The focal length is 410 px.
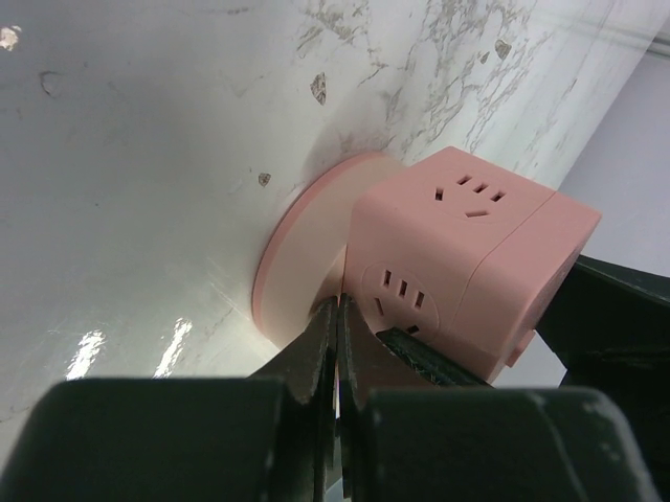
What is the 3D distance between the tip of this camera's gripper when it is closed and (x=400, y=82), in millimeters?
92

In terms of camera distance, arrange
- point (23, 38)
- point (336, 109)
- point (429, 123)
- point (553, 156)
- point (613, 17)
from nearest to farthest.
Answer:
point (23, 38) → point (336, 109) → point (429, 123) → point (613, 17) → point (553, 156)

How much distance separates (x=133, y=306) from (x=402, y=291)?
0.271 ft

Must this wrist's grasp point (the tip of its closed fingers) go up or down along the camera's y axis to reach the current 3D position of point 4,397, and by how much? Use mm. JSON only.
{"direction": "down", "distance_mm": 18}

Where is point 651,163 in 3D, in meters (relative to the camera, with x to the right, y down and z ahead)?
(0.581, -0.167, 0.758)

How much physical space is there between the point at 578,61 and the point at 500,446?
44.4 centimetres

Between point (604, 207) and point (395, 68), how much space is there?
31.38 inches

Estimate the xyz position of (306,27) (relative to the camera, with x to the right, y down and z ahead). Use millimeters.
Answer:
(-10, -63, 113)

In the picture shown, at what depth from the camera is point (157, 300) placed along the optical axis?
4.89 inches

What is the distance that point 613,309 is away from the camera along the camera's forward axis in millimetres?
151

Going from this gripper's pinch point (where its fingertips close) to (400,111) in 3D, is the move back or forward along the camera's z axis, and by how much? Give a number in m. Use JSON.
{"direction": "forward", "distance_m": 0.027}

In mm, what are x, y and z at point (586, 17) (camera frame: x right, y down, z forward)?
(194, -187, 320)

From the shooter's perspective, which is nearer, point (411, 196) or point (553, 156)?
point (411, 196)

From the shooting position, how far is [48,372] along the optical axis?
10.7 centimetres

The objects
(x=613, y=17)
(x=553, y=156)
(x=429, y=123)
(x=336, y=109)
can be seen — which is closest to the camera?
(x=336, y=109)

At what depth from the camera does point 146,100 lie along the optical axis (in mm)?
90

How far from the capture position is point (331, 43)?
0.12 meters

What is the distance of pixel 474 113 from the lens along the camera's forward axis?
9.58 inches

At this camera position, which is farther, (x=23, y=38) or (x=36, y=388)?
(x=36, y=388)

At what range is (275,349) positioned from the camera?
204 mm

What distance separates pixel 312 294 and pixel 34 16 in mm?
103

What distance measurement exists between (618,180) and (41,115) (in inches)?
36.34

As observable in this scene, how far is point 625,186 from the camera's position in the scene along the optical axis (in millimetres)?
772

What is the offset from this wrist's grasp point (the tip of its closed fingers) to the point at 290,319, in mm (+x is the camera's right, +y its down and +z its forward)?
(-17, 6, 4)

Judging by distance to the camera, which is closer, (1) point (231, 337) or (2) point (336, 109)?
(2) point (336, 109)

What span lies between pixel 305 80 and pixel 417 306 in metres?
0.08

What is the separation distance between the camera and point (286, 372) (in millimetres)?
80
